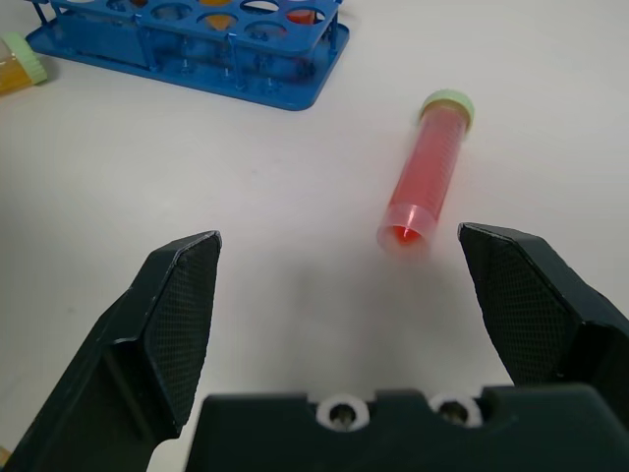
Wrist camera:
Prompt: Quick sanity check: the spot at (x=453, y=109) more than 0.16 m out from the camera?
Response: yes

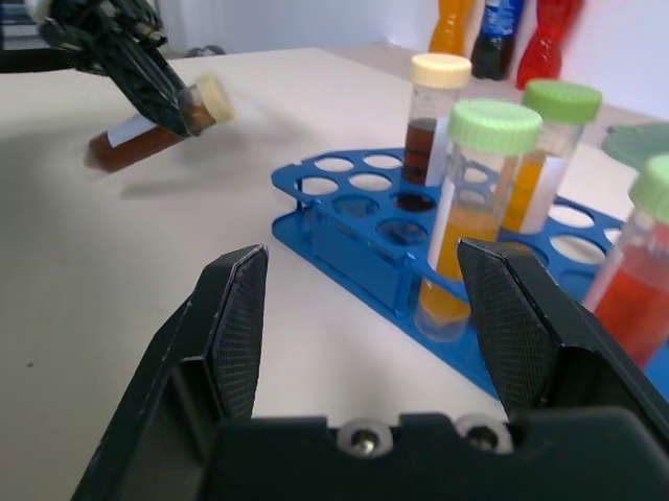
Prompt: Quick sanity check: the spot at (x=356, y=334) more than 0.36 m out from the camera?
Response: no

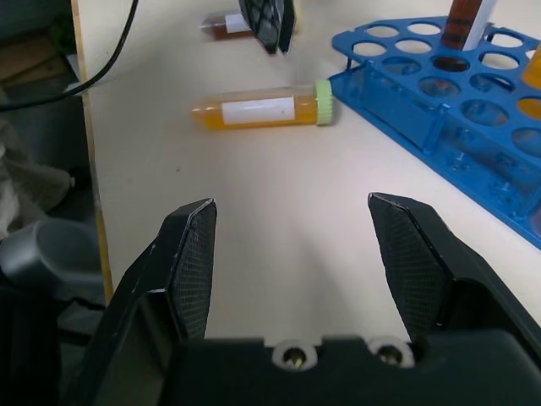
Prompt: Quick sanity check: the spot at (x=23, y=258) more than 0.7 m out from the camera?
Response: no

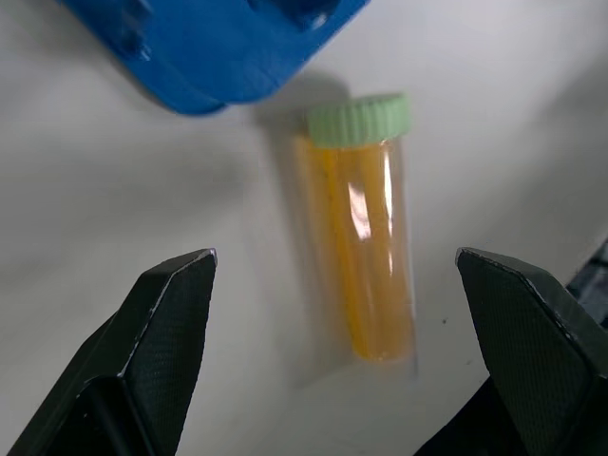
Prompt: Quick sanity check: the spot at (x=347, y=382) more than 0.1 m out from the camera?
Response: yes

